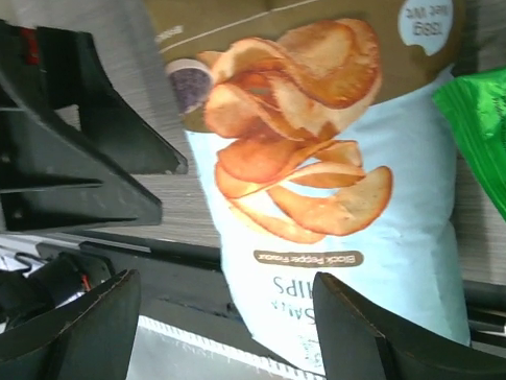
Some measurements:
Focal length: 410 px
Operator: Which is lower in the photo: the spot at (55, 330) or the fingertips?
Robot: the spot at (55, 330)
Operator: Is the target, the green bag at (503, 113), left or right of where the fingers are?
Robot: right
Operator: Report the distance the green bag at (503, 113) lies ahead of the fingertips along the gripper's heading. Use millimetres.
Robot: 61 millimetres
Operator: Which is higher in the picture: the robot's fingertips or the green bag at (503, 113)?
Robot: the green bag at (503, 113)
